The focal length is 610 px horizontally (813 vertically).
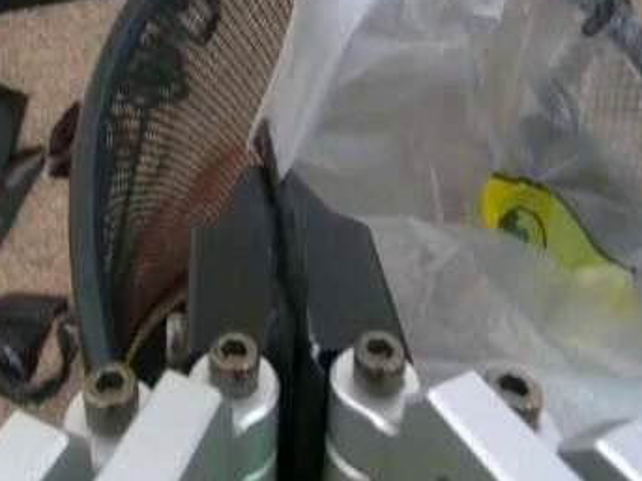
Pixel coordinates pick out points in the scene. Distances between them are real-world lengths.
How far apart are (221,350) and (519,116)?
0.203 metres

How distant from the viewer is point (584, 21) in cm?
24.8

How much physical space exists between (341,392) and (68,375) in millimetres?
334

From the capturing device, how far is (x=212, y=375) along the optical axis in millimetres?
87

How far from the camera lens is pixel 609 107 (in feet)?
0.815

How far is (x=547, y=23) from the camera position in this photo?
251 millimetres

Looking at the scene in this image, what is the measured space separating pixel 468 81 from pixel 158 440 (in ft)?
0.674

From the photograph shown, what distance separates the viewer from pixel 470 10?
0.237 m

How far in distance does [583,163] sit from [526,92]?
29mm

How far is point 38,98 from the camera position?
0.429 m

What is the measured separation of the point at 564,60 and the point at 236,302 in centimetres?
19.6

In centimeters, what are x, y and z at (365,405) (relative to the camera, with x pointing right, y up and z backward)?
(0.6, -1.7, -8.8)

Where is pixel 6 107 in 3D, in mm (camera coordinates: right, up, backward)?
(-231, 73, -415)

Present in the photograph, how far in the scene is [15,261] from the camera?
386 mm

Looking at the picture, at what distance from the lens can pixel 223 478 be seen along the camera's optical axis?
80 mm

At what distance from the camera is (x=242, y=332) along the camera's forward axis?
95 mm

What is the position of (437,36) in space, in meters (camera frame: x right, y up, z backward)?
(0.042, 0.057, -0.233)
